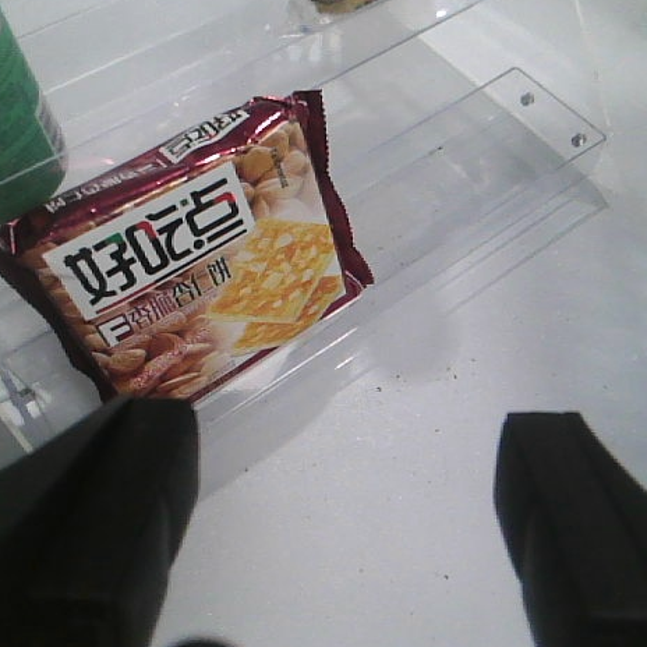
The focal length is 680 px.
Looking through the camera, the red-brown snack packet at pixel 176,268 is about 28 cm away.
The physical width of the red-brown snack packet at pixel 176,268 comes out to 14 cm.
